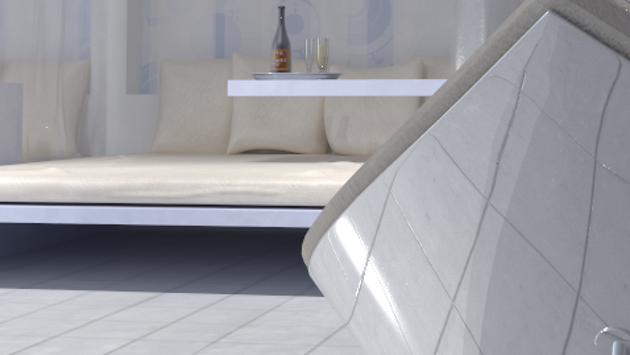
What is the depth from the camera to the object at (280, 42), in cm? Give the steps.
Edges: (281, 5), (280, 72)
Actual size parallel to the image plane ≈ 28.8 cm
Apparent size = √((281 - 280)² + (72 - 5)²) = 67 px
Focal length ≈ 1170 px
Depth = focal length · actual size / apparent size = 1170 · 28.8 / 67 = 502.9 cm
